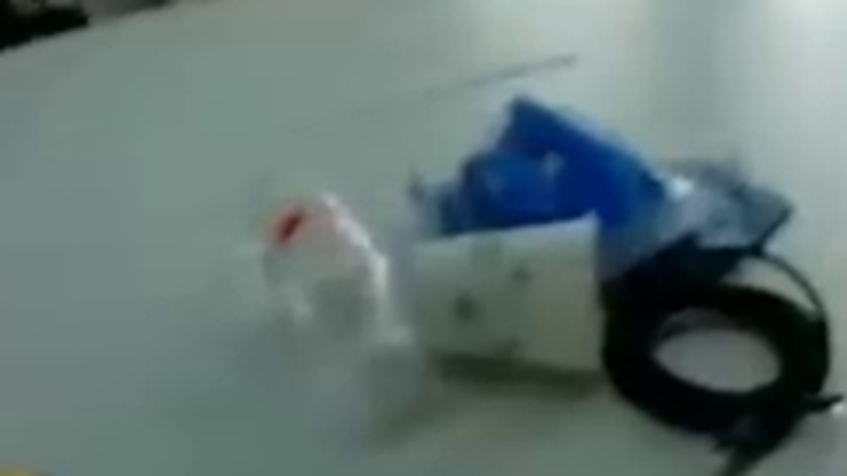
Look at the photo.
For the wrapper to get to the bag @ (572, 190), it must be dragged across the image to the right.
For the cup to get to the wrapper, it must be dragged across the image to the left.
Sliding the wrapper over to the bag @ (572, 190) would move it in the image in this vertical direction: up.
